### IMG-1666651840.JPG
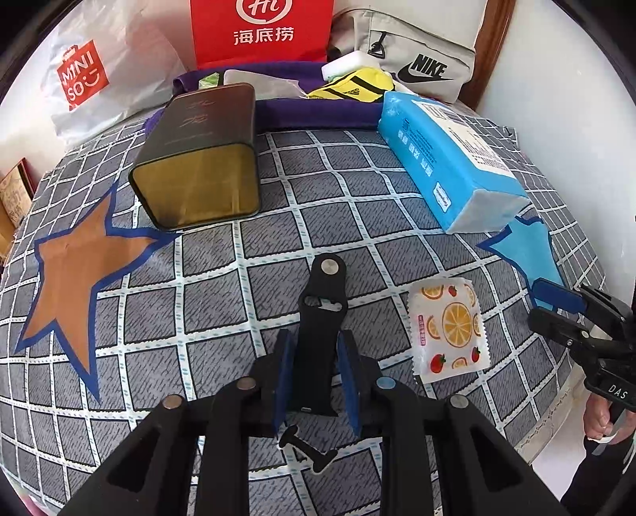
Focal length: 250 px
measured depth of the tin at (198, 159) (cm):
11.2
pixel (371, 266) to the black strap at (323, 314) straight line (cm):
4.6
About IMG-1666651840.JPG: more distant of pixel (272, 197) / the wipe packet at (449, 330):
pixel (272, 197)
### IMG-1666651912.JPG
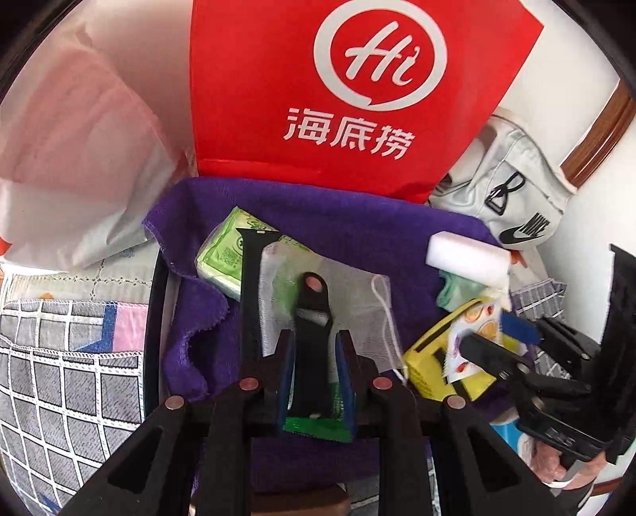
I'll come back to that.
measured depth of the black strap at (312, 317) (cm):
14.5
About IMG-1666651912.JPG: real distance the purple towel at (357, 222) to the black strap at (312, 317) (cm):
10.7
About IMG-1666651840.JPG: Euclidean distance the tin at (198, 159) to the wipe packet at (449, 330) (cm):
17.9
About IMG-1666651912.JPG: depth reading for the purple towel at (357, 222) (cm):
21.3
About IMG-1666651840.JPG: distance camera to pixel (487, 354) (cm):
13.1
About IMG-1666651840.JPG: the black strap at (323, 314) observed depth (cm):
13.2
